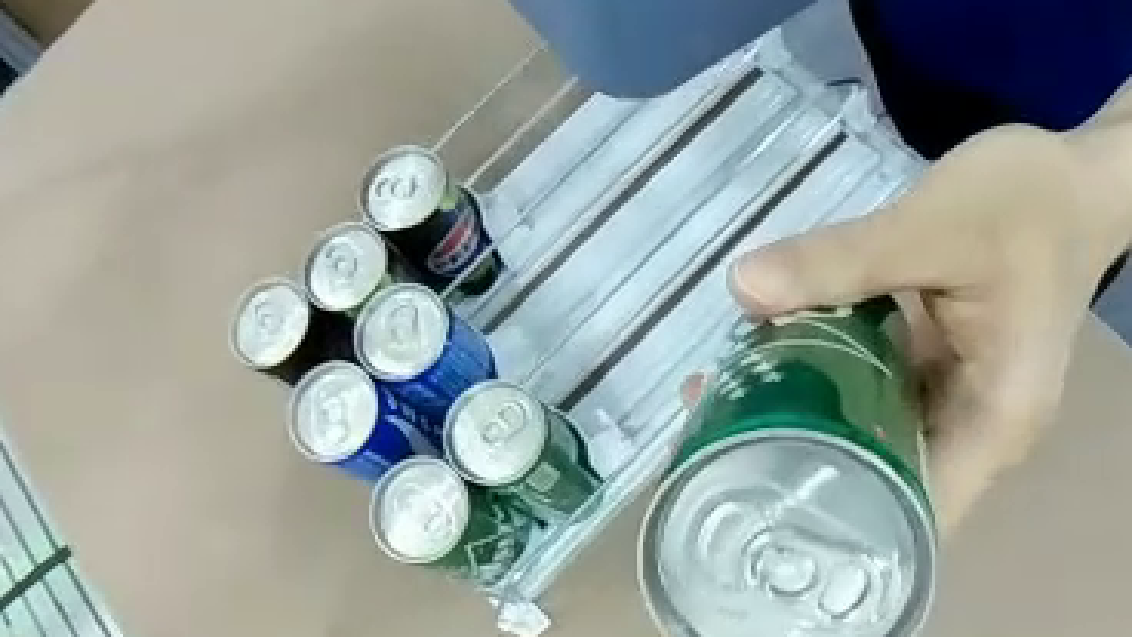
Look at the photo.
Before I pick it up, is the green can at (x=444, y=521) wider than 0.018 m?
Yep

